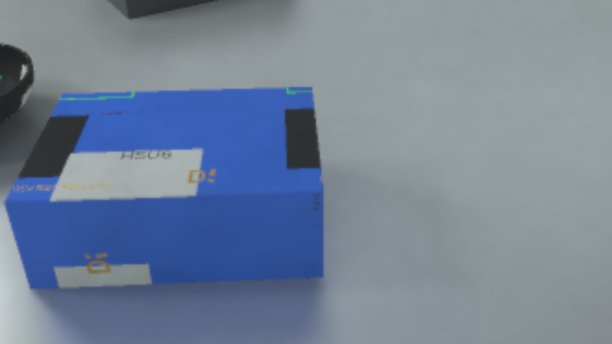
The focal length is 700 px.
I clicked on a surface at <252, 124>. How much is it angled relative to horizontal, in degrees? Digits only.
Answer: 0
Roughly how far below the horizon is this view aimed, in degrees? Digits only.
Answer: 34
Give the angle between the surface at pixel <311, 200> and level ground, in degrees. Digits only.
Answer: 88
